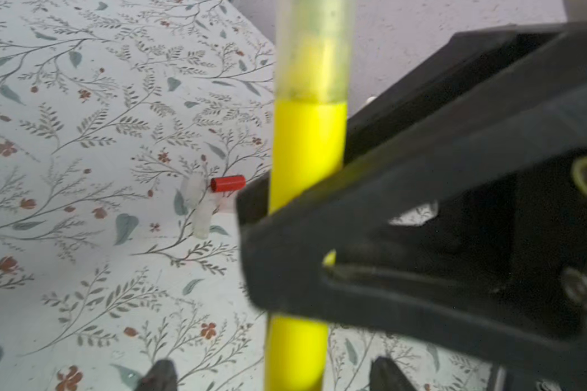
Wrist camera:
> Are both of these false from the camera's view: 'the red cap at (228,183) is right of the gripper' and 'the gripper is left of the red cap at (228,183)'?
yes
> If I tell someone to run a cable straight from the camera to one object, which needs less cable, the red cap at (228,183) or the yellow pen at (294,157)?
the yellow pen
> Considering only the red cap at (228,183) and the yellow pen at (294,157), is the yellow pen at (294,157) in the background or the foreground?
the foreground
